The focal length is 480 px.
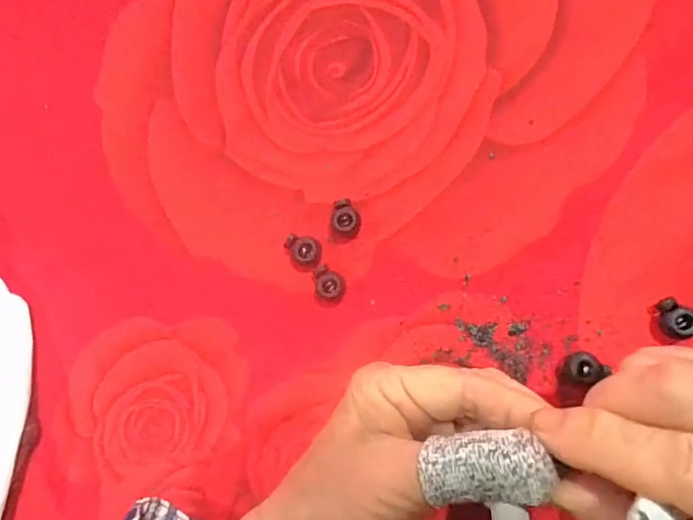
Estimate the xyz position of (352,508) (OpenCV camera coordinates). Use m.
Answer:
(0.002, 0.091, 0.176)

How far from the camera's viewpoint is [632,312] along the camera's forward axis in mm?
231

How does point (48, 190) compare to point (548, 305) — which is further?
point (48, 190)

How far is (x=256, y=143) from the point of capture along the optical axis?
26.1 centimetres

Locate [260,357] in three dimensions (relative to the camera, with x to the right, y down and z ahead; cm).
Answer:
(-4.5, 5.1, 25.3)

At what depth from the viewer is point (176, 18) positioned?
267mm

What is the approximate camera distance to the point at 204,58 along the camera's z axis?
0.871 ft

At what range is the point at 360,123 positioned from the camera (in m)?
0.26

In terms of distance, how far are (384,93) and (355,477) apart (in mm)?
187

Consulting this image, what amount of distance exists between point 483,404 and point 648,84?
0.597 feet

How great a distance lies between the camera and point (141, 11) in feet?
0.88

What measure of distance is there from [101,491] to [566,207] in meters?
0.28

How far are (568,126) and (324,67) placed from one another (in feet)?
0.43

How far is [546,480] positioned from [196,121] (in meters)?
0.23

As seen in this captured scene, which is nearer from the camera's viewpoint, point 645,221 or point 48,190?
point 645,221

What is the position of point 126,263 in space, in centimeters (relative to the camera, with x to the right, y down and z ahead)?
(-11.9, 0.2, 26.1)

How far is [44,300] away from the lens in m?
0.26

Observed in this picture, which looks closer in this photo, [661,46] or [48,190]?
[661,46]

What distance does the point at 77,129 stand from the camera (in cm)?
27.0

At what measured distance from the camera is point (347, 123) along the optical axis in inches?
10.13

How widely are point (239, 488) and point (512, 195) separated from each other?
20.5 cm
